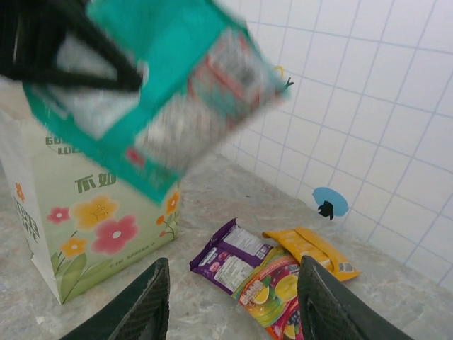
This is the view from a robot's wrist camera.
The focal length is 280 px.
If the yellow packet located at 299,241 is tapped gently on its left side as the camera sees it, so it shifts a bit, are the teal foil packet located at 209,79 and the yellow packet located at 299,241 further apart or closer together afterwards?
further apart
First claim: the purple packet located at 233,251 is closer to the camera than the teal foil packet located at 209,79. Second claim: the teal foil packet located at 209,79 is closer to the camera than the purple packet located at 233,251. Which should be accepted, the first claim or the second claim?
the second claim
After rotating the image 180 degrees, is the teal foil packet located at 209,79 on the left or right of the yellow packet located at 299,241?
right
